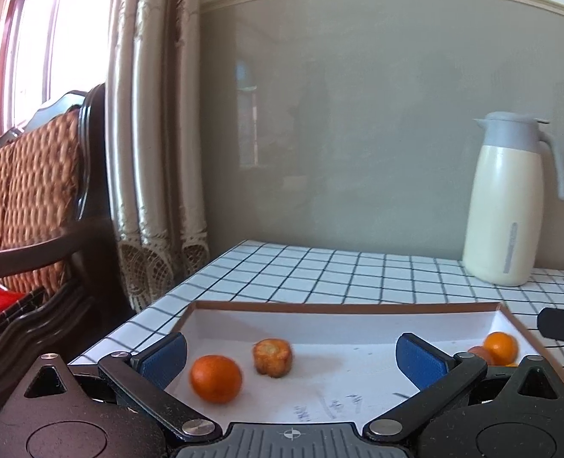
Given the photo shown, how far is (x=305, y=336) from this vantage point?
12.20 inches

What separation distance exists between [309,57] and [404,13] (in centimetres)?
21.8

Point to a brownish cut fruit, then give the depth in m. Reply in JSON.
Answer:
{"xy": [272, 356], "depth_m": 0.262}

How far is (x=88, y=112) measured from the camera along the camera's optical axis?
24.31 inches

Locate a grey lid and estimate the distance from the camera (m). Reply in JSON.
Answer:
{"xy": [511, 134], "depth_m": 0.381}

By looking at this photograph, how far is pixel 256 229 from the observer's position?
695mm

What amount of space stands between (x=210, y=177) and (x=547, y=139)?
679mm

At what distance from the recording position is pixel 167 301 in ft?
1.350

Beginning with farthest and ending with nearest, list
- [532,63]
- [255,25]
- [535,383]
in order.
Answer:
[255,25]
[532,63]
[535,383]

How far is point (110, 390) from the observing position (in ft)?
0.254

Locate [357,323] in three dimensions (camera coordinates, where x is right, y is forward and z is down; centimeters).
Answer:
(7.6, 30.3, 9.4)

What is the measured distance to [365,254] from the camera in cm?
58.1

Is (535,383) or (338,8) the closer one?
(535,383)

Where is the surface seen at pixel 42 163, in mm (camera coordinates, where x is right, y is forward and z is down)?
(-664, 691, -198)

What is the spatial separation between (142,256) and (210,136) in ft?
0.984

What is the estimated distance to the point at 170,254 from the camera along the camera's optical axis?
0.639m

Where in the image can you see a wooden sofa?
(15,220)

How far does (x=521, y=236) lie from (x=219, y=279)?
48.1cm

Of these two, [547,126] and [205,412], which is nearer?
[205,412]

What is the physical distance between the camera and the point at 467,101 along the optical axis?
493mm
